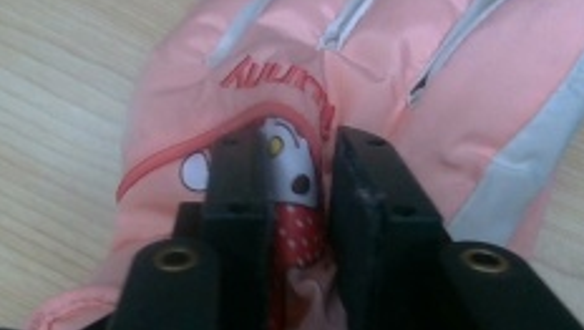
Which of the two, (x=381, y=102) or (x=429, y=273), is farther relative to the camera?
(x=381, y=102)

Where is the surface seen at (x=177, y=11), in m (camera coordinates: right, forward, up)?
(-0.047, 0.217, 0.062)

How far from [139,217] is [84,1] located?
132 millimetres

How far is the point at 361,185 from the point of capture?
0.09 m

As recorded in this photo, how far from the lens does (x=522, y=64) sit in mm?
117

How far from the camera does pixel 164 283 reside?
6.5 cm

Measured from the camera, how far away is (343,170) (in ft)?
0.31

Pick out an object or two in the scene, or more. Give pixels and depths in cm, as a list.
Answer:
- pink glove (363, 51): 13.2 cm

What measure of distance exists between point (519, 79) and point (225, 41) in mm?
72

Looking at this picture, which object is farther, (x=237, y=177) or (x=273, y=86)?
(x=273, y=86)

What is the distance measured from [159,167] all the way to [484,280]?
0.08m

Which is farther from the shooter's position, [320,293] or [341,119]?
[341,119]

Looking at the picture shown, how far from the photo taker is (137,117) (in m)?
0.14

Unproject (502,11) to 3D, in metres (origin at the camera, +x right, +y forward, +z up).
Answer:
(0.047, 0.126, 0.035)

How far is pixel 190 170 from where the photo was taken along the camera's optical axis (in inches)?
4.74

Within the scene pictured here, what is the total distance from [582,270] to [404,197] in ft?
0.43

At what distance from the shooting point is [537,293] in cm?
6.7

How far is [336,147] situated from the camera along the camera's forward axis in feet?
0.34
